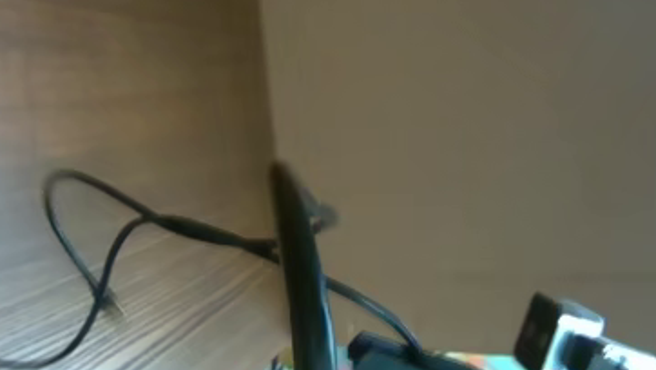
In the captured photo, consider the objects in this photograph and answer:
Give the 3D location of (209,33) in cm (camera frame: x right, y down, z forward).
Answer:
(-16.1, -20.4, 81.0)

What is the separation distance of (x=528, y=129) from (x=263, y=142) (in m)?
0.40

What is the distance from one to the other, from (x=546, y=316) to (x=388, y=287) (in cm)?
62.4

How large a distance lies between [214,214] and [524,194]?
43.4cm

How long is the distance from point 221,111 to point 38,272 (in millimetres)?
368

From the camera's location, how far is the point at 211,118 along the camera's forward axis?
80.9 cm

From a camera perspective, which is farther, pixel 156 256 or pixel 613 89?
pixel 613 89

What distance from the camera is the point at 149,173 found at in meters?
0.69

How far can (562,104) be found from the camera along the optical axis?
789 mm

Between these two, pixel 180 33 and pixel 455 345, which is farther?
pixel 455 345

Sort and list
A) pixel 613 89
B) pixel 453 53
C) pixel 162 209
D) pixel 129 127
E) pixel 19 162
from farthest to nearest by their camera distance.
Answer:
1. pixel 453 53
2. pixel 613 89
3. pixel 162 209
4. pixel 129 127
5. pixel 19 162

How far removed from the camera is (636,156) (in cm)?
76.9

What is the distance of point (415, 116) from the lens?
2.834ft

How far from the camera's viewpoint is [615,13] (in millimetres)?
747

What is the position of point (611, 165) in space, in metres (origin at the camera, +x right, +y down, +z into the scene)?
(0.375, -0.024, 0.782)

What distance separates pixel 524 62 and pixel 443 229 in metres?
0.26

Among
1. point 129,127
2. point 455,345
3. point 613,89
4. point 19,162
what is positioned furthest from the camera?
point 455,345

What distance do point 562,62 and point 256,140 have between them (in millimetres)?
451

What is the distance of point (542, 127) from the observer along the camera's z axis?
0.80 metres

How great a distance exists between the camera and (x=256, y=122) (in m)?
0.93

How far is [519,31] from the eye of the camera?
2.595 ft

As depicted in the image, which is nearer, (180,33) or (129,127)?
(129,127)

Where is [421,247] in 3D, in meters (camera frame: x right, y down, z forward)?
(0.143, 0.097, 0.899)
